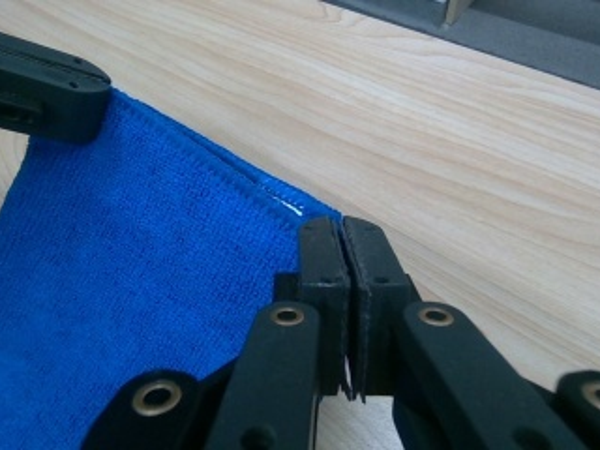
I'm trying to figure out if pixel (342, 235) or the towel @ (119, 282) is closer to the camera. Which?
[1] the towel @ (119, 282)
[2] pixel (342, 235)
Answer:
2
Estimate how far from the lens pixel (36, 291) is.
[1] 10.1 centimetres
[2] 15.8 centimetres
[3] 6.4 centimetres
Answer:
2
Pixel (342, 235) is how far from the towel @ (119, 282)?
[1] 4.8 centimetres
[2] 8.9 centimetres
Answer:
2
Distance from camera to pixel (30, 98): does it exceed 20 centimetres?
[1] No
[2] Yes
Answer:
1
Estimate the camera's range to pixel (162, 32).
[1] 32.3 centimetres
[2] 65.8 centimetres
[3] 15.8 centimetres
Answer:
1
